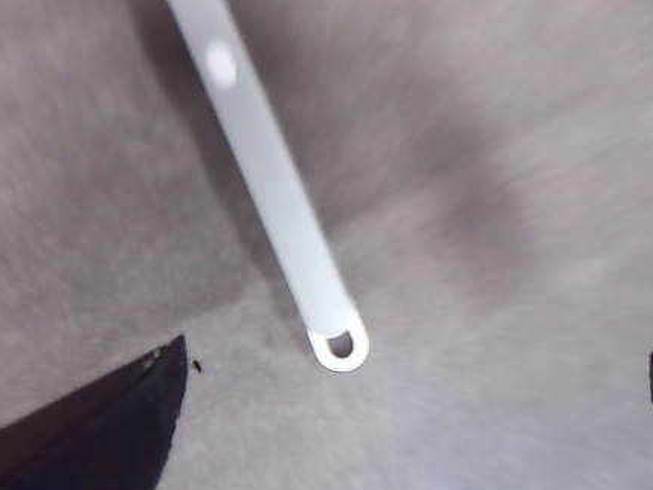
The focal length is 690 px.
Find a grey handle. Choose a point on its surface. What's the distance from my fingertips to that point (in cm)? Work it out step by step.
Where the fingertips would meet: at (422, 359), depth: about 13.3 cm
Grey handle: at (264, 180), depth: about 26.0 cm
Forward = object depth - fingertip depth = 26.0 - 13.3 = 12.7 cm
Right of the fingertips: about -5.9 cm
Down from the fingertips: about -4.1 cm
Straight-line distance = sqrt(forward^2 + right^2 + down^2) = sqrt(12.7^2 + (-5.9)^2 + (-4.1)^2) = 14.6 cm
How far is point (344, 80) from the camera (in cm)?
29.0
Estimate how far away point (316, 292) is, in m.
0.26
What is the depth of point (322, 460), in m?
0.26
